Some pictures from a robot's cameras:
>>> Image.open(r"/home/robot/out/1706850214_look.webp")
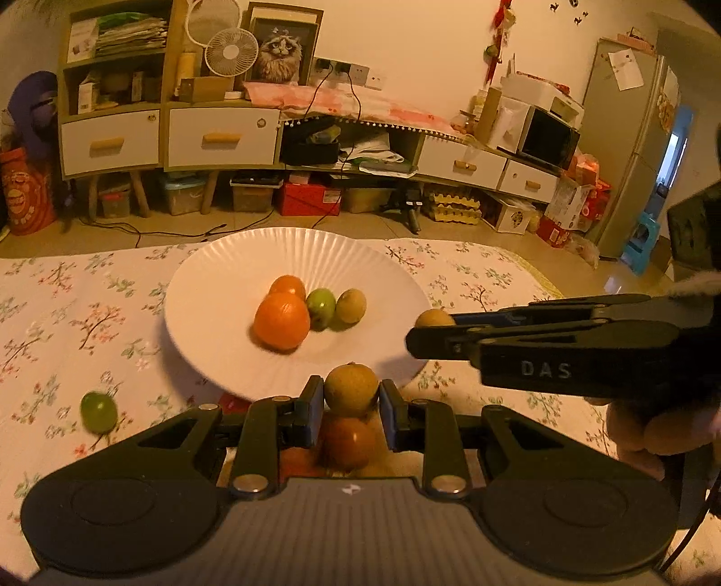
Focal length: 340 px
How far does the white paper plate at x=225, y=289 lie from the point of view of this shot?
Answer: 26.9 cm
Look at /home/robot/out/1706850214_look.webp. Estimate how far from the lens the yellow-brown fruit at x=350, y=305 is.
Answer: 27.2 cm
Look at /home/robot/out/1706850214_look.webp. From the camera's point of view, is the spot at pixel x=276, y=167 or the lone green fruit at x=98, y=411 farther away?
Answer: The spot at pixel x=276, y=167
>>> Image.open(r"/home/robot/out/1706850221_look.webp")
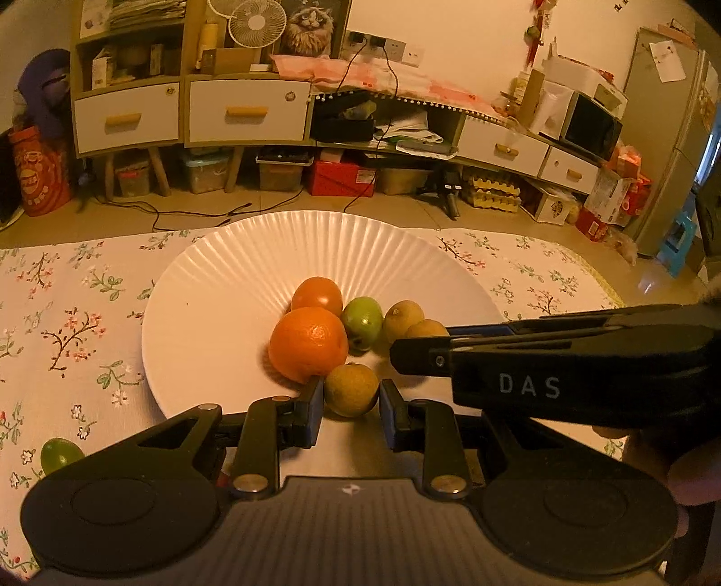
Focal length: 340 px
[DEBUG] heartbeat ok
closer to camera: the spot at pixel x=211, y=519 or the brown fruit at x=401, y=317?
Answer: The spot at pixel x=211, y=519
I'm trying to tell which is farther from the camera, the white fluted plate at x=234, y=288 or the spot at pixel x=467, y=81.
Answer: The spot at pixel x=467, y=81
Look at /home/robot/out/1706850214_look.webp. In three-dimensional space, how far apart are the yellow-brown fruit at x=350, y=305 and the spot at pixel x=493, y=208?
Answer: 151.1 cm
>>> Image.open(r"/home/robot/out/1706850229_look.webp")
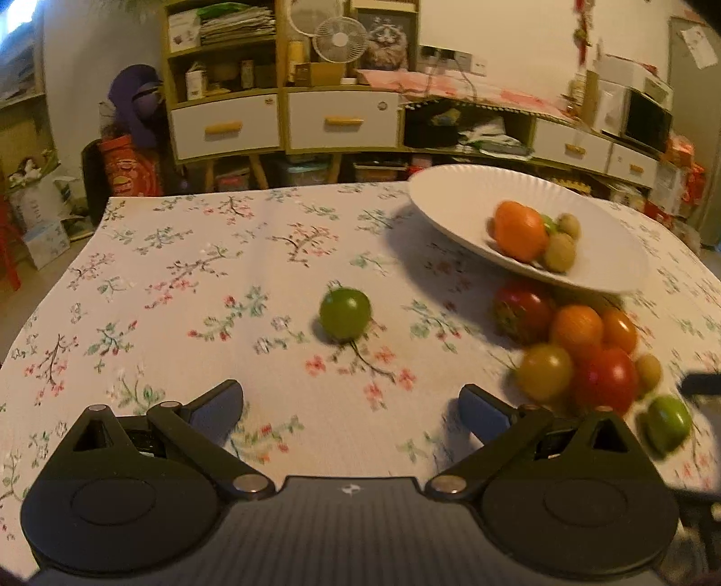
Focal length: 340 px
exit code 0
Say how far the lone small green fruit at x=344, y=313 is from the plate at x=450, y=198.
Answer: 16.5 cm
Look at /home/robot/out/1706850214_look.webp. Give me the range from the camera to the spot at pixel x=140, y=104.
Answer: 75.4 cm
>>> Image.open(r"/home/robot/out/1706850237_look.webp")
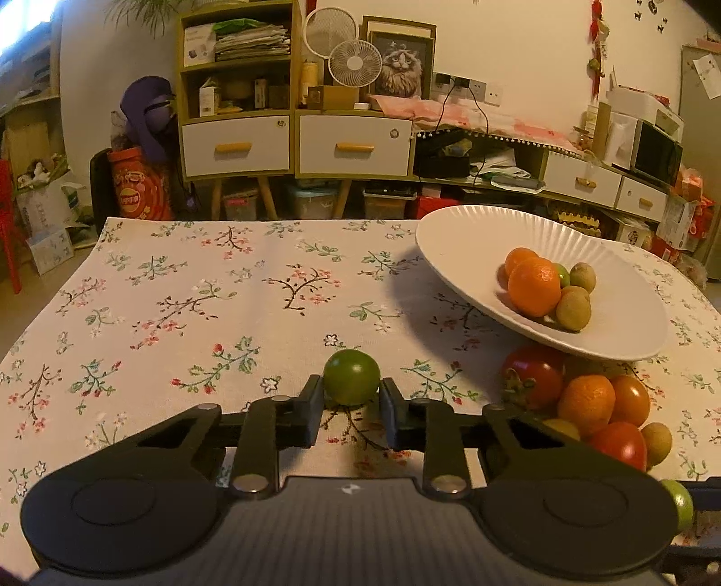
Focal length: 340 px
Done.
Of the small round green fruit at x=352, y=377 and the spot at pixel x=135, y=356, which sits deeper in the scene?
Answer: The spot at pixel x=135, y=356
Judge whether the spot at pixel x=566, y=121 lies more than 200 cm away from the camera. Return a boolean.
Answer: False
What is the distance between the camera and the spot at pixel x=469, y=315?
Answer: 22.0 cm
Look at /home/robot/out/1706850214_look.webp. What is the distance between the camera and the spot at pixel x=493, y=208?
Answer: 151.1 cm
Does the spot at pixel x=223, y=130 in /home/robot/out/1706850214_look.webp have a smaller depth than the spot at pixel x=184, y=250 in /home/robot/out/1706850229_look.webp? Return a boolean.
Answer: False
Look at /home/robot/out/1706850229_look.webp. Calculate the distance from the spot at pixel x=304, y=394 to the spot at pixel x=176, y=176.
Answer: 122.6 cm
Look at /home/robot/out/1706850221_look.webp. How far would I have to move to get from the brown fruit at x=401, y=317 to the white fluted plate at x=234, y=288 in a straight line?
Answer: 10.5 cm
